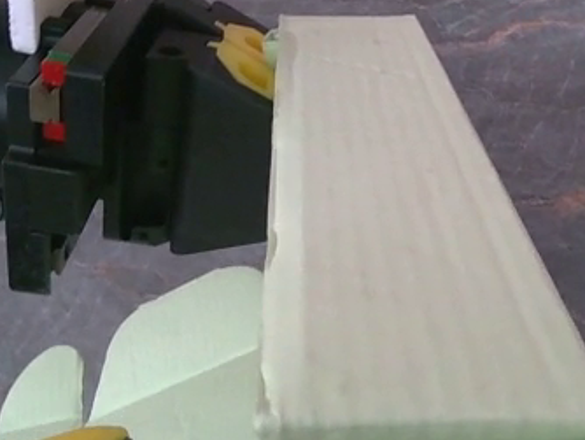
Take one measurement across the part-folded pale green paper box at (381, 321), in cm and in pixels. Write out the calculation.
Actual size ≈ 3.7 cm
Edge pixels: (263, 321), (570, 321)
Apparent size = 570 - 263 = 307 px
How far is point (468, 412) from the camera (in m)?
0.071
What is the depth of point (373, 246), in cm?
9.6
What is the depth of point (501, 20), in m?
0.367
